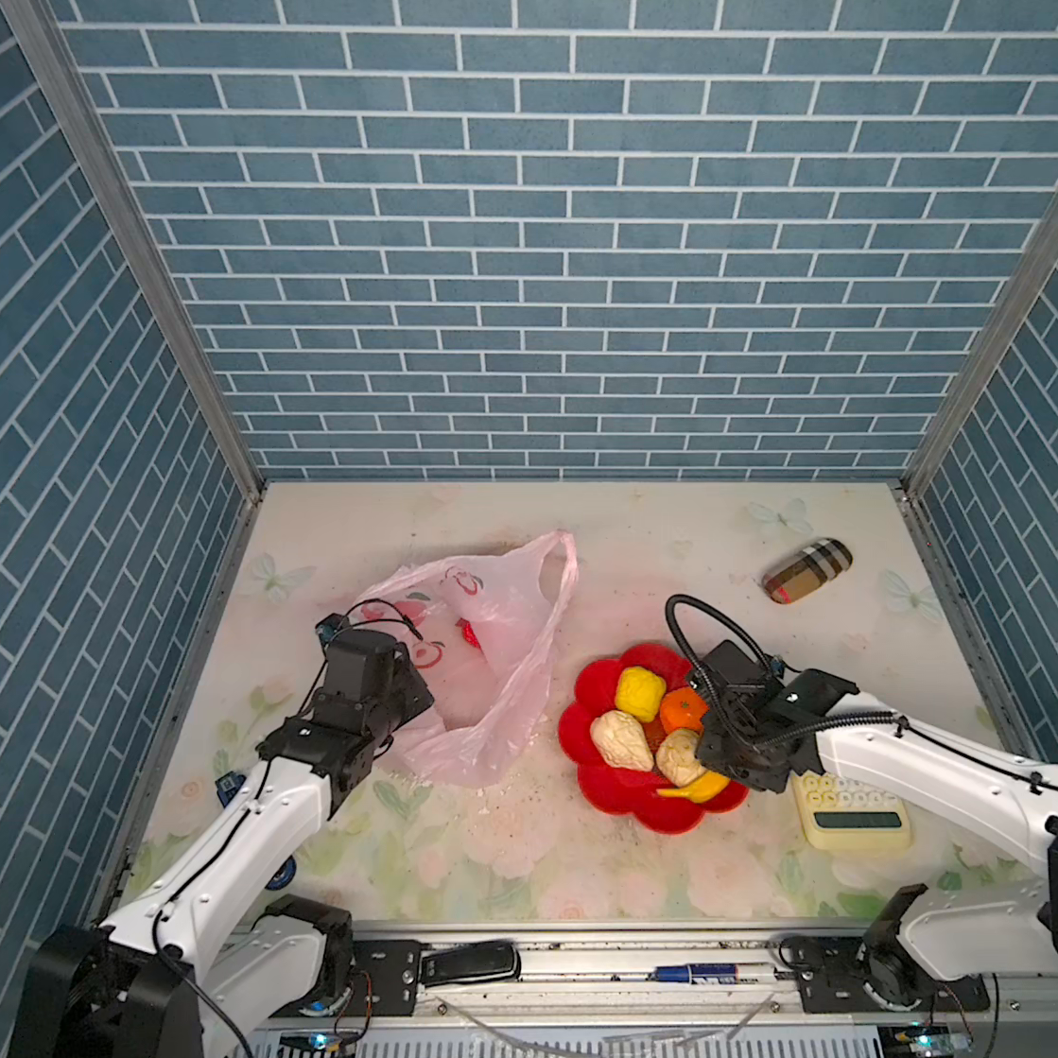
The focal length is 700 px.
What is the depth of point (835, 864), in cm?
83.3
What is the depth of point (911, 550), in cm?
115.9
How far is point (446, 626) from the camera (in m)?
1.033
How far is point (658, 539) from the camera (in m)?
1.164
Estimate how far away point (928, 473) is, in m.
1.238
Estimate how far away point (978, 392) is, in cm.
110.1
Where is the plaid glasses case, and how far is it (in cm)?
(823, 559), 108.8 cm
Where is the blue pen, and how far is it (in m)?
(719, 973), 0.744 m
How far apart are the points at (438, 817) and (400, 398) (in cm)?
64.3
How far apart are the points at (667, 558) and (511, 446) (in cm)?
33.2
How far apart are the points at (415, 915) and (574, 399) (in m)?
0.765
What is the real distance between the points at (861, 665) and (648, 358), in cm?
55.4
